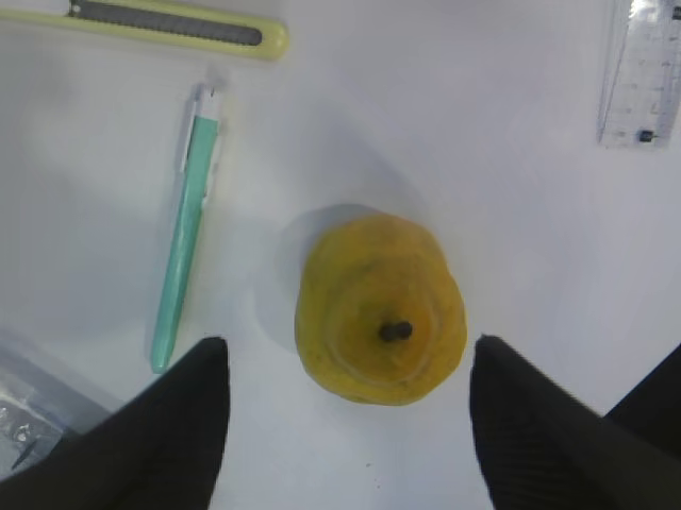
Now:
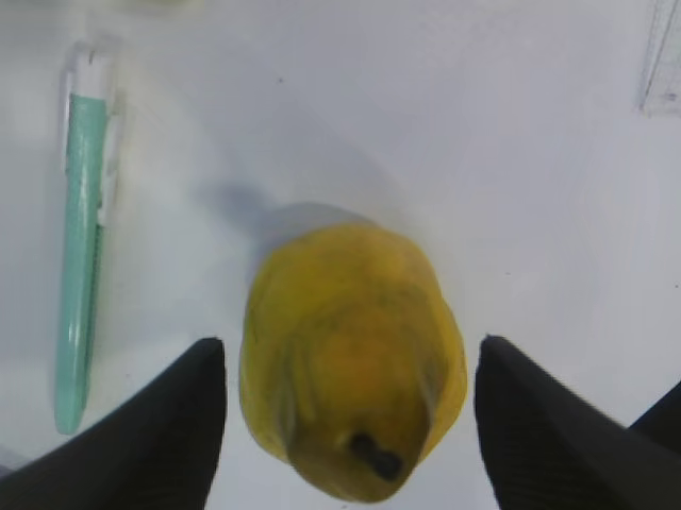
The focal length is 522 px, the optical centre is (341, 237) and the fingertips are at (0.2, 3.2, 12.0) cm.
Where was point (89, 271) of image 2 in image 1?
[191, 243]
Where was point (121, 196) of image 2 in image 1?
[218, 190]
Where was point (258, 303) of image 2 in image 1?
[313, 265]
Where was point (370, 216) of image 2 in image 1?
[396, 214]
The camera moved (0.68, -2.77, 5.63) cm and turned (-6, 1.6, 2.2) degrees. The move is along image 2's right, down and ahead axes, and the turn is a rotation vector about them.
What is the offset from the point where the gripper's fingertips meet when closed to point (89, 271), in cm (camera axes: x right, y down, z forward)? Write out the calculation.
Match in image 1: (191, 243)
Lens distortion: small
With the camera's turn undone = (191, 243) rotated by (6, -1.6, -2.2) degrees = (174, 194)
Shift in x = 174 − 89 = 85 px
Pixels from centre = 174 − 341 = -167 px
Depth = (focal length × move right − pixels from centre × move ahead) / shift = (522 × 0.68 − (-167) × 5.63) / 85 = (354.96 − (-940.21)) / 85 = 1295.17 / 85 = 15.2 cm
Right of the camera = (x − centre x) × depth / focal length = (89 − 341) × 15.2 / 522 = -7.3 cm
Down from the camera = (y − centre y) × depth / focal length = (271 − 237) × 15.2 / 522 = 1.0 cm
Offset = (right, down, depth) − fingertips = (-7.3, 1.0, 15.2) − (0.2, 3.2, 12.0) = (-7.5, -2.2, 3.2) cm
Between the fingers? no
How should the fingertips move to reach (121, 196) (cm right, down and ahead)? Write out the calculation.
Match in image 1: (218, 190)
Lens distortion: small
With the camera's turn undone = (218, 190) rotated by (6, -1.6, -2.2) degrees = (198, 139)
Shift in x = 198 − 121 = 77 px
Pixels from centre = 198 − 341 = -143 px
Depth = (focal length × move right − pixels from centre × move ahead) / shift = (522 × 0.68 − (-143) × 5.63) / 77 = (354.96 − (-805.09)) / 77 = 1160.05 / 77 = 15.1 cm
Right of the camera = (x − centre x) × depth / focal length = (121 − 341) × 15.1 / 522 = -6.4 cm
Down from the camera = (y − centre y) × depth / focal length = (196 − 237) × 15.1 / 522 = -1.2 cm
Offset = (right, down, depth) − fingertips = (-6.4, -1.2, 15.1) − (0.2, 3.2, 12.0) = (-6.6, -4.4, 3.1) cm
Between the fingers? no
